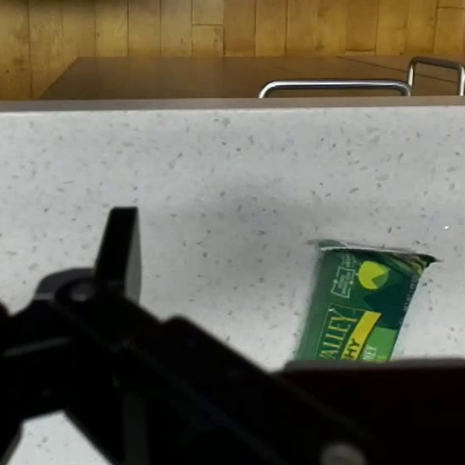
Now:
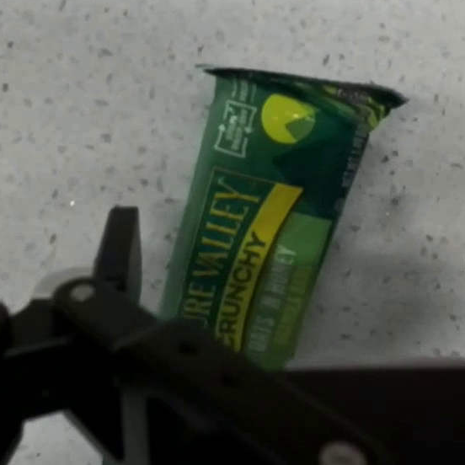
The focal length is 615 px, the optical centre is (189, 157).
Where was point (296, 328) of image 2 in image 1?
hidden
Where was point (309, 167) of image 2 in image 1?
[384, 301]
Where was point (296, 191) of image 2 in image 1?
[377, 315]
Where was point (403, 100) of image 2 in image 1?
[435, 260]
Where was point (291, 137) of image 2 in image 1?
[375, 285]
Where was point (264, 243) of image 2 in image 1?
[359, 344]
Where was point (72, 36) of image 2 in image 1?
[244, 225]
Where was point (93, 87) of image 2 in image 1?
[254, 252]
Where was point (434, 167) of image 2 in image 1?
[454, 288]
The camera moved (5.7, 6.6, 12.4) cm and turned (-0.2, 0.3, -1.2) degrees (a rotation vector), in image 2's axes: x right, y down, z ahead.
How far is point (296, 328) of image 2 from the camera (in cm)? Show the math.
Same point in image 1: hidden, so can't triangulate
Depth by eye ≈ 17.4 cm
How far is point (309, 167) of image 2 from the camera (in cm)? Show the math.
Same point in image 1: (384, 301)
Lens distortion: small
Without the rotation = (384, 301) rotated by (0.2, -0.3, 1.2) degrees = (377, 303)
Parallax in y = 303 - 167 = 136 px
Pixels from centre = 303 - 157 = 146 px
Depth = (focal length · move down - pixels from centre · move ahead) / parallax = (615 · 6.6 - 146 · 12.4) / 136 = (4059 - 1810.4) / 136 = 2248.6 / 136 = 16.5 cm
